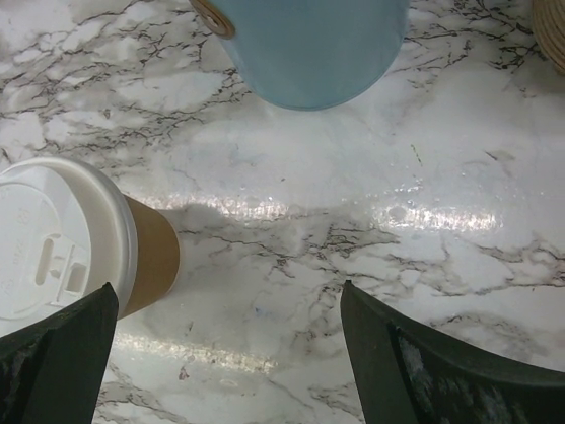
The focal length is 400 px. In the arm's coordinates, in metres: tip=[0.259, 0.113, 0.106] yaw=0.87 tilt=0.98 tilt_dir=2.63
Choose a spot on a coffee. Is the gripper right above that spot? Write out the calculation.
Coffee: pixel (43, 249)
Going straight down, the gripper lands at: (276, 289)
Offset right in the picture ≈ -0.078 m
Offset up in the picture ≈ 0.020 m
Picture right, in the arm's axes = (cos(yaw), sin(yaw)) = (cos(0.87), sin(0.87)) = (0.645, 0.764)
Picture up, in the arm's axes = (-sin(yaw), cos(yaw)) = (-0.764, 0.645)
Move = offset right * picture right + offset up * picture up = -0.078 * (0.645, 0.764) + 0.020 * (-0.764, 0.645) = (-0.066, -0.047) m
New position = tip + move = (0.259, 0.113) + (-0.066, -0.047) = (0.193, 0.066) m
Length of the move = sqrt((-0.066)^2 + (-0.047)^2) = 0.081 m
Lined up (within 0.02 m)? 0.081 >= 0.02, so no
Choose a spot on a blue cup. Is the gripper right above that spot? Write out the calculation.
Blue cup: pixel (311, 42)
Going straight down, the gripper lands at: (276, 289)
Offset right in the picture ≈ 0.033 m
Offset up in the picture ≈ 0.107 m
Picture right, in the arm's axes = (cos(yaw), sin(yaw)) = (cos(0.87), sin(0.87)) = (0.645, 0.764)
Picture up, in the arm's axes = (-sin(yaw), cos(yaw)) = (-0.764, 0.645)
Move = offset right * picture right + offset up * picture up = 0.033 * (0.645, 0.764) + 0.107 * (-0.764, 0.645) = (-0.060, 0.094) m
New position = tip + move = (0.259, 0.113) + (-0.060, 0.094) = (0.199, 0.207) m
Length of the move = sqrt((-0.060)^2 + 0.094^2) = 0.112 m
Lined up (within 0.02 m)? 0.112 >= 0.02, so no
